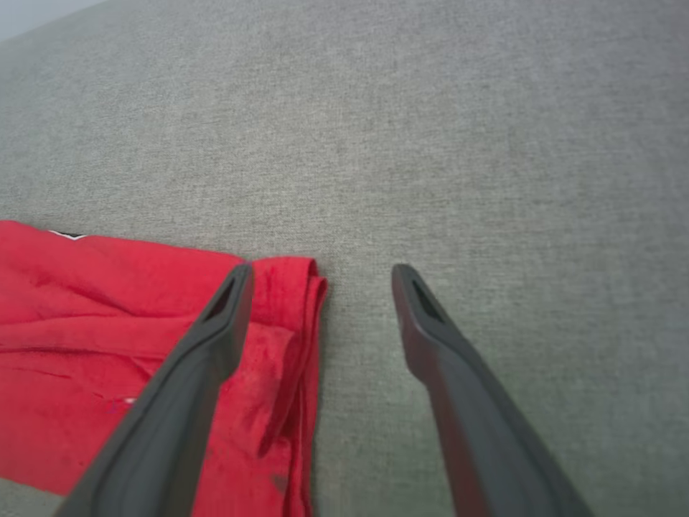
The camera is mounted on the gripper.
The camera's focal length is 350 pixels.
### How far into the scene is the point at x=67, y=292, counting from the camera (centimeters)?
approx. 18.7 cm

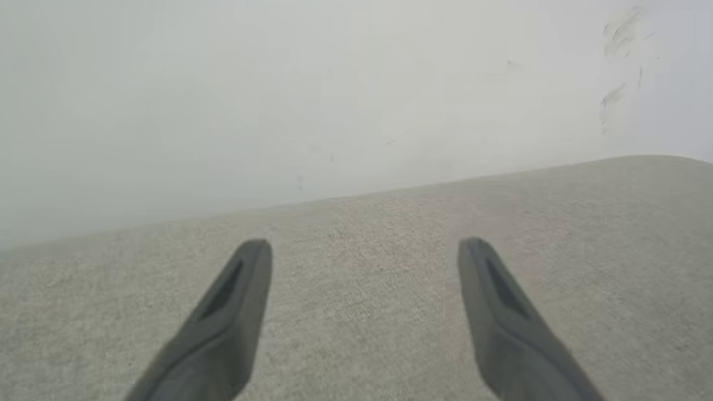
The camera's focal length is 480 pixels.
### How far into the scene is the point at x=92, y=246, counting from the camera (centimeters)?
approx. 29.3 cm

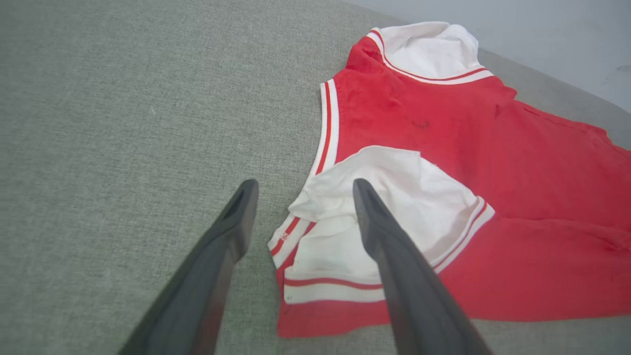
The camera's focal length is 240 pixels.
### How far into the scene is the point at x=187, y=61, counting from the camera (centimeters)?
approx. 21.1 cm

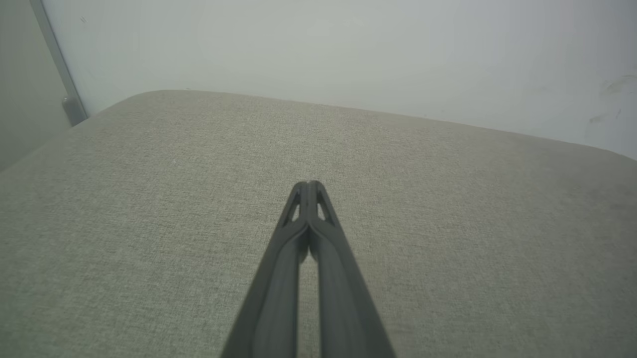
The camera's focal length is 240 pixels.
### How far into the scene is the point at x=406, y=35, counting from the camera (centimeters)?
approx. 55.7 cm

